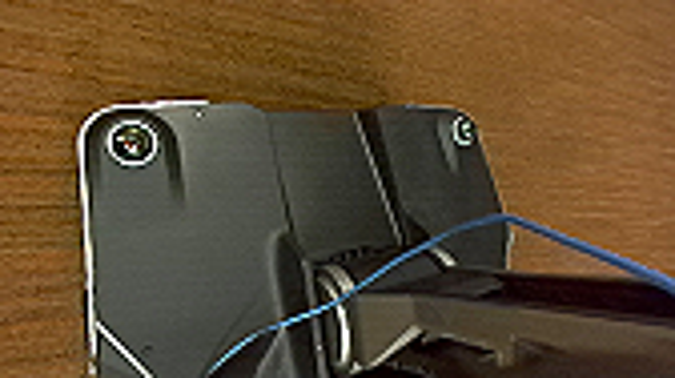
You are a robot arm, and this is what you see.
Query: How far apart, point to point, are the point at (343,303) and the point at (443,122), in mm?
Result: approx 415 millimeters
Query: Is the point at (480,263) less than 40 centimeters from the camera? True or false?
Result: false
